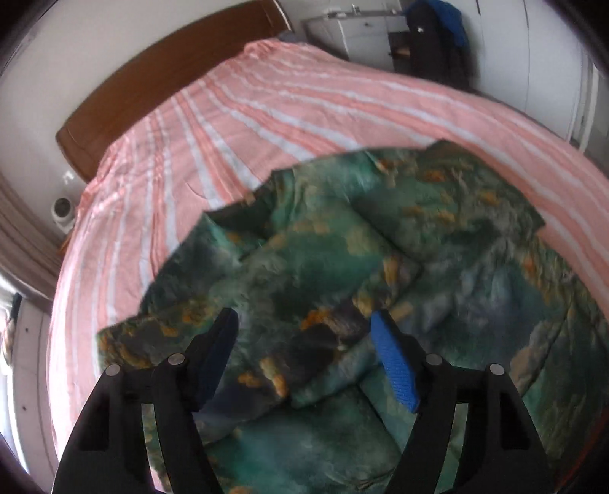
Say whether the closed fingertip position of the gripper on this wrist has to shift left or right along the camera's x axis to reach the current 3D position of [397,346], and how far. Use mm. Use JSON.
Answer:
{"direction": "right", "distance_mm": 38}

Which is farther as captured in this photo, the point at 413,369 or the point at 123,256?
the point at 123,256

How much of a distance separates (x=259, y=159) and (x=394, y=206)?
0.367m

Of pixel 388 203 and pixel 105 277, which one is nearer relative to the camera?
pixel 388 203

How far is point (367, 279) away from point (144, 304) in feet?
0.935

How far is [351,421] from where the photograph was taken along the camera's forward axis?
0.152 metres

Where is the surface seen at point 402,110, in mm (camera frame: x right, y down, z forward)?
(240, -347, 446)

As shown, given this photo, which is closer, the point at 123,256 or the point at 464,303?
the point at 464,303

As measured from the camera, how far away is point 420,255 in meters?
0.194

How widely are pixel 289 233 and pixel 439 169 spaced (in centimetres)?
19.0

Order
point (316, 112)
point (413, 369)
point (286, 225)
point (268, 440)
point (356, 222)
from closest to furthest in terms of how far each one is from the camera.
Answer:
point (413, 369), point (268, 440), point (356, 222), point (286, 225), point (316, 112)

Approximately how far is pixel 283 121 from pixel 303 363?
627 millimetres

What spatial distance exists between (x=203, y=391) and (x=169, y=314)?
224 mm

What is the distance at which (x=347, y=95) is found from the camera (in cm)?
58.1

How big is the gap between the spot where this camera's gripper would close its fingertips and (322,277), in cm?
7.3

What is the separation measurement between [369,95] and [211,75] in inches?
46.79

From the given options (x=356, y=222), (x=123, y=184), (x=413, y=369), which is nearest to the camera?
(x=413, y=369)

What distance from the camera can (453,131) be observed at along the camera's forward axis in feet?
1.150

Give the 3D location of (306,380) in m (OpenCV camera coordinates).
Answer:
(0.003, 0.099, 0.164)

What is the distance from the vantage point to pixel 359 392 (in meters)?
0.167

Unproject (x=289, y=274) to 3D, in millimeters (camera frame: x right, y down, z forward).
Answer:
(-12, 19, 213)

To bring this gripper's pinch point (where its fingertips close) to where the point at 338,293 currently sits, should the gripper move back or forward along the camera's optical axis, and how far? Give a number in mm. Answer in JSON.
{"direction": "forward", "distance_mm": 59}

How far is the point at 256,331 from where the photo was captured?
0.618 feet

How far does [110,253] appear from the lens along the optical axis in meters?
0.463

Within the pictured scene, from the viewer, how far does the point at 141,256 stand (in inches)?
16.20

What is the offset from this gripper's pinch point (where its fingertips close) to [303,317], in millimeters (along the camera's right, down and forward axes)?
(1, 18, 57)

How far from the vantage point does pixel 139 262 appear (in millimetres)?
400
